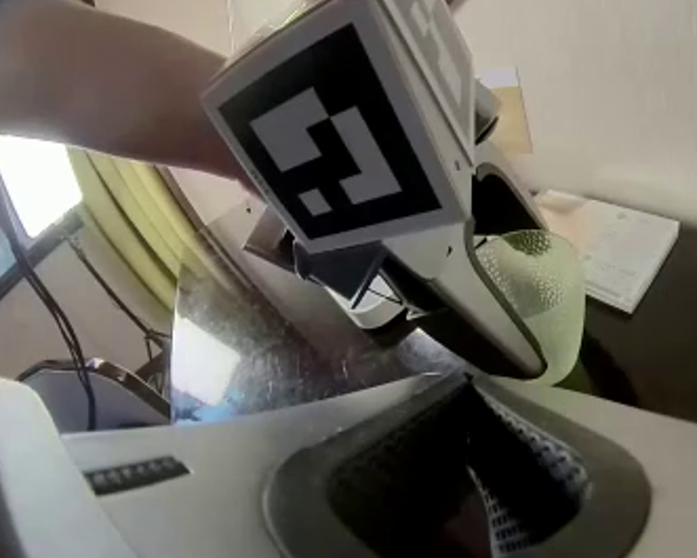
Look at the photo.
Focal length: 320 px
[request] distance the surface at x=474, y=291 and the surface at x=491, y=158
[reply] 3.6 inches
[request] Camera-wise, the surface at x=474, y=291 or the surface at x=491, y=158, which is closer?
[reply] the surface at x=474, y=291
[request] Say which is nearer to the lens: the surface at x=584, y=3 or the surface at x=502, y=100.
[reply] the surface at x=584, y=3
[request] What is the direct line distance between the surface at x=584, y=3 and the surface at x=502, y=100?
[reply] 6.7 inches
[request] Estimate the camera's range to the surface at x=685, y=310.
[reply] 6.2 inches
